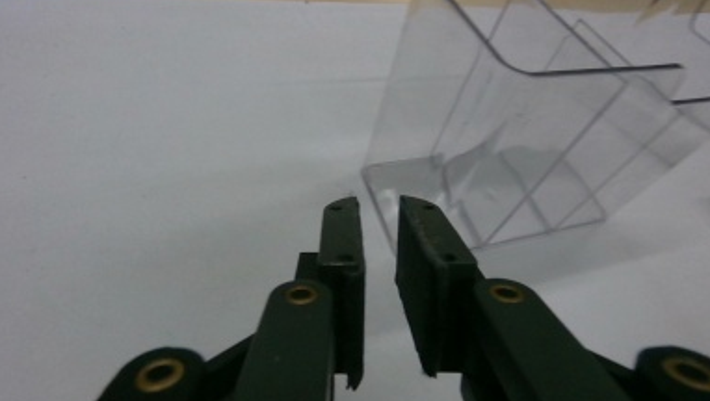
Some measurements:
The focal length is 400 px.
Ranking the point at [361, 201] and the point at [43, 251] by depth, the farther comes out as the point at [361, 201].
The point at [519, 231] lies at roughly 19.7 centimetres from the camera.
The point at [171, 125] lies at roughly 19.8 centimetres from the camera.
Looking through the camera, the point at [205, 288] is about 15.3 centimetres away.
The distance from the camera to the point at [378, 86] is 25.0 centimetres.
